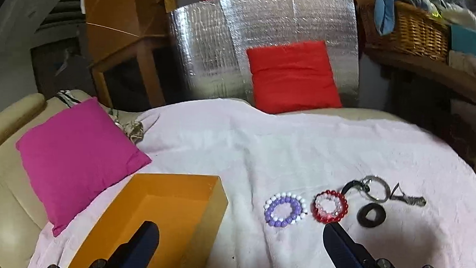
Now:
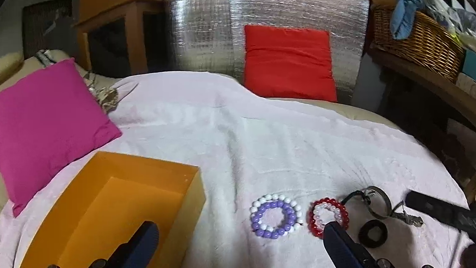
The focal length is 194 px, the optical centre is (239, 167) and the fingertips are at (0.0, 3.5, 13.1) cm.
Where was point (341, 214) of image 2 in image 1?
[340, 202]
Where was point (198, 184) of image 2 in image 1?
[220, 190]
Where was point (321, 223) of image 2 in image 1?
[322, 210]
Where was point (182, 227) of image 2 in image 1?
[207, 227]
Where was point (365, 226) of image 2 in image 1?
[364, 209]
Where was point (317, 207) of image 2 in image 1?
[319, 197]
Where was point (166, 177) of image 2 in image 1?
[192, 188]
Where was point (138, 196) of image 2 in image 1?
[171, 207]
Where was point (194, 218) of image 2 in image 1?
[218, 219]
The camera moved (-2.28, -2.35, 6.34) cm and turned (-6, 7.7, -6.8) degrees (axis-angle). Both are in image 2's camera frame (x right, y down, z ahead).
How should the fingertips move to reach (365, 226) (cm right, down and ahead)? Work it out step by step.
Same point in image 1: (364, 209)
Lens distortion: too large to triangulate
Depth: about 22.0 cm
Right of the camera: about 17.6 cm
Down from the camera: about 8.3 cm
Offset = (right, down, depth) - fingertips = (17.6, 8.3, 22.0) - (0.0, 3.5, 13.1) = (17.6, 4.8, 8.9) cm
Between the fingers? no
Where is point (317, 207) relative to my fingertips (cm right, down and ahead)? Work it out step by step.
Same point in image 1: (319, 197)
Lens distortion: small
With the camera's turn undone = (319, 197) rotated by (6, -7.7, 6.8) degrees = (287, 183)
Parallax in x = 287 - 317 = -30 px
Pixels from centre = 287 - 239 = 48 px
Depth = (focal length * move right - pixels from centre * move ahead) / parallax = (194 * (-2.28) - 48 * 6.34) / (-30) = (-442.32 - 304.32) / (-30) = -746.64 / (-30) = 24.9 cm
Right of the camera: about 10.8 cm
Down from the camera: about 5.5 cm
Offset = (right, down, depth) - fingertips = (10.8, 5.5, 24.9) - (0.0, 3.5, 13.1) = (10.8, 2.0, 11.8) cm
Between the fingers? no
